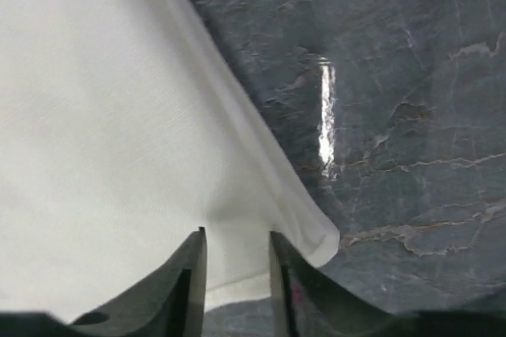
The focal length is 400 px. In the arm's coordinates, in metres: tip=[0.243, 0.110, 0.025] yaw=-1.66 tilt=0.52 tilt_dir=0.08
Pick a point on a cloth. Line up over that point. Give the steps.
Cloth: pixel (92, 131)
Where the gripper would land: (241, 221)
Error right in the picture ≈ -0.060 m
Error up in the picture ≈ 0.037 m
Picture right, in the arm's axes = (cos(yaw), sin(yaw)) = (cos(-1.66), sin(-1.66)) = (-0.089, -0.996)
Picture up, in the arm's axes = (-sin(yaw), cos(yaw)) = (0.996, -0.089)
Move = error right × picture right + error up × picture up = -0.060 × (-0.089, -0.996) + 0.037 × (0.996, -0.089) = (0.042, 0.056) m
Target = tip + move = (0.243, 0.110) + (0.042, 0.056) = (0.285, 0.166) m
Distance to move = √(0.042² + 0.056²) = 0.070 m
Lined up already (within 0.02 m)? 0.070 ≥ 0.02, so no
